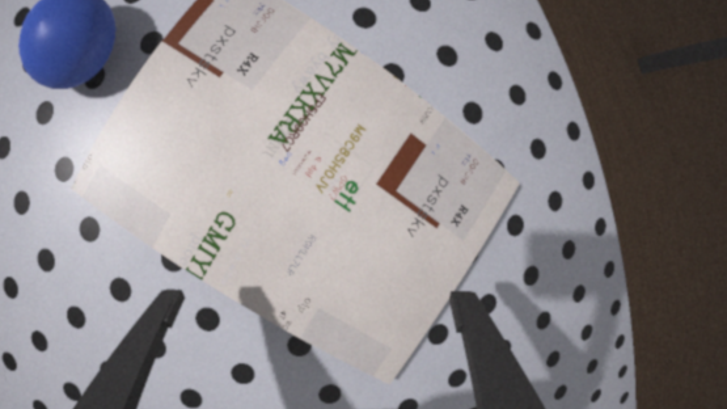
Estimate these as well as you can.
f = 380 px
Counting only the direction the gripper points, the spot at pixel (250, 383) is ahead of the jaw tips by 0.7 inches.
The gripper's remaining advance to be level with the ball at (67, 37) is 2.0 inches.
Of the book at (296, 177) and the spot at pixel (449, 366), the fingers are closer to the book at (296, 177).
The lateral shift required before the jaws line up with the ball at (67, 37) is 4.6 inches left.
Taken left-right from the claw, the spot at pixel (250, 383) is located 2.0 inches left.
